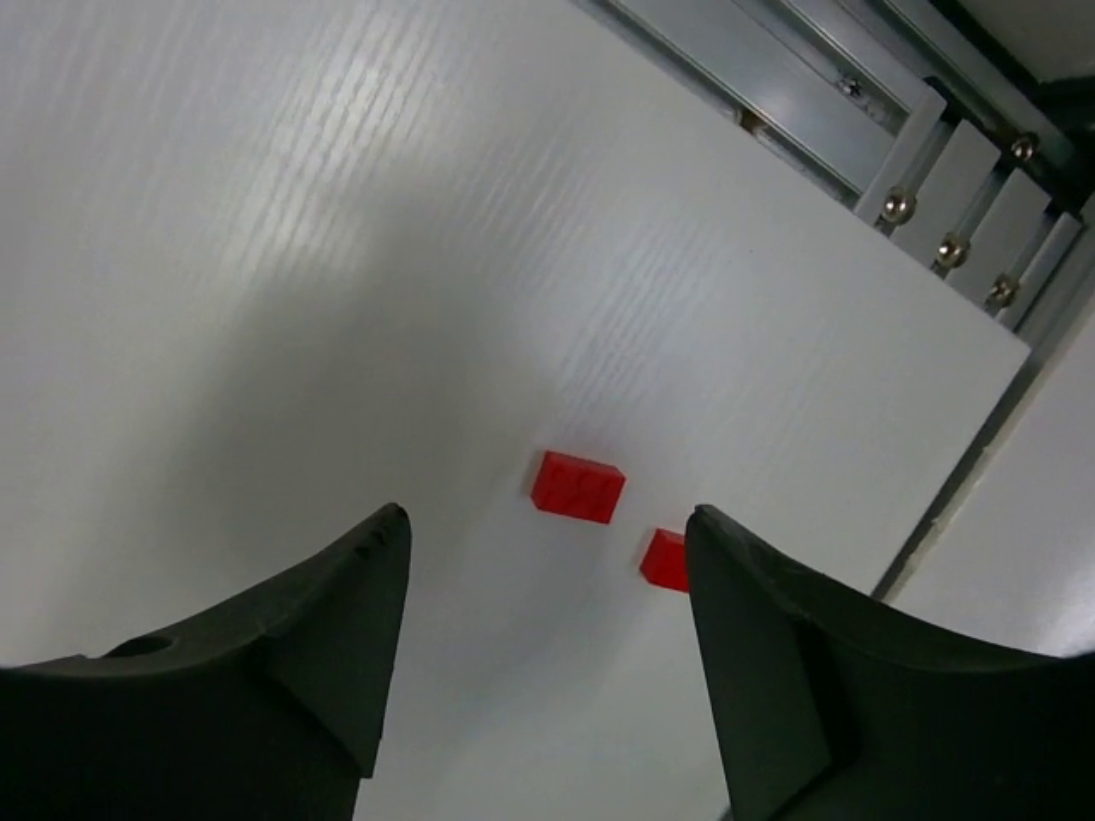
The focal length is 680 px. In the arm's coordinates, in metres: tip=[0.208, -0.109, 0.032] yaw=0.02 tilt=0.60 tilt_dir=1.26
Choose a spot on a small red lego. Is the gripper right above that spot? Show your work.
Small red lego: pixel (579, 488)
Spot straight below the gripper: (510, 448)
Gap right in the picture ≈ 0.019 m
Gap up in the picture ≈ -0.011 m
Picture right, in the arm's axes = (cos(yaw), sin(yaw)) = (cos(0.02), sin(0.02)) = (1.000, 0.020)
Picture up, in the arm's axes = (-sin(yaw), cos(yaw)) = (-0.020, 1.000)
Move = gap right × picture right + gap up × picture up = 0.019 × (1.000, 0.020) + (-0.011) × (-0.020, 1.000) = (0.019, -0.011) m
New position = tip + move = (0.208, -0.109) + (0.019, -0.011) = (0.227, -0.120) m
Distance to move = √(0.019² + (-0.011)²) = 0.022 m
Lined up (within 0.02 m)? 0.022 ≥ 0.02, so no
